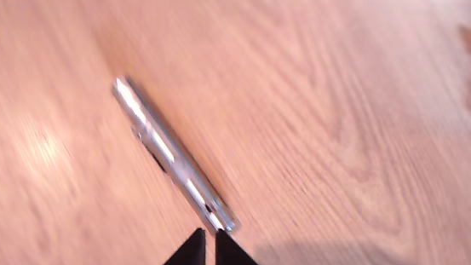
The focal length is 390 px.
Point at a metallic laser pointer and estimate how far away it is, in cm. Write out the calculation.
Position in the image: (152, 129)
Endpoints: (159, 165), (184, 147)
Size in pixels = sqrt((184 - 159)**2 + (165 - 147)**2) = 31 px
Real size ~ 1.9 cm
Depth = focal length * real size / size in pixels = 390 * 1.9 / 31 = 23.9 cm
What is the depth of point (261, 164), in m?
0.240
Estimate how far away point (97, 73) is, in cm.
24.1
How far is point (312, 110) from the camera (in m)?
0.246
